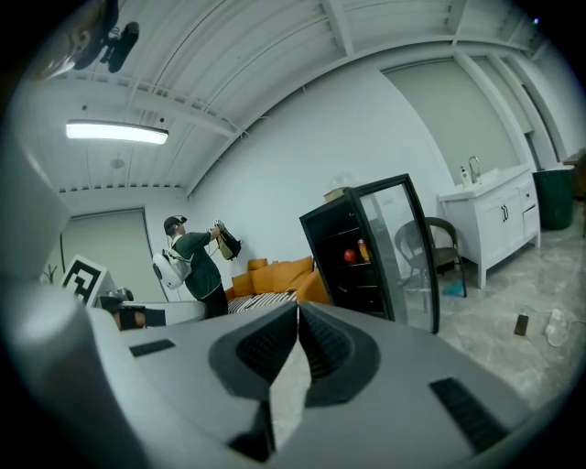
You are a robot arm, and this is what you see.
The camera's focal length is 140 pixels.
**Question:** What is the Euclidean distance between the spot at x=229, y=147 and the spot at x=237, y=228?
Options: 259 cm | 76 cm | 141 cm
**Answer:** 141 cm

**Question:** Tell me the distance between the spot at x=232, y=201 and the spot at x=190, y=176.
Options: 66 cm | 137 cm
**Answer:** 137 cm

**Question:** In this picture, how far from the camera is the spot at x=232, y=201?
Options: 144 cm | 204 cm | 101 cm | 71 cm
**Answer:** 204 cm

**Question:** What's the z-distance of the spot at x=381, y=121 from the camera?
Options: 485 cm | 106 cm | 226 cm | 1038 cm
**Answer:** 106 cm

